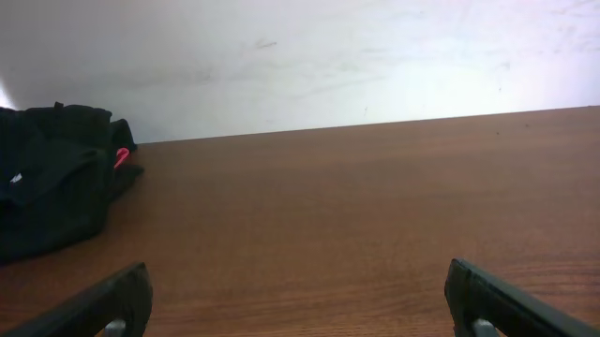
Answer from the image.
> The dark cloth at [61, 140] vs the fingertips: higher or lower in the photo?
higher
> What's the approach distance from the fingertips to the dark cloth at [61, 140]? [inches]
11.9 in
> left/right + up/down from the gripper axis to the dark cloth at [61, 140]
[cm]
31.7 cm to the left, then 6.9 cm down
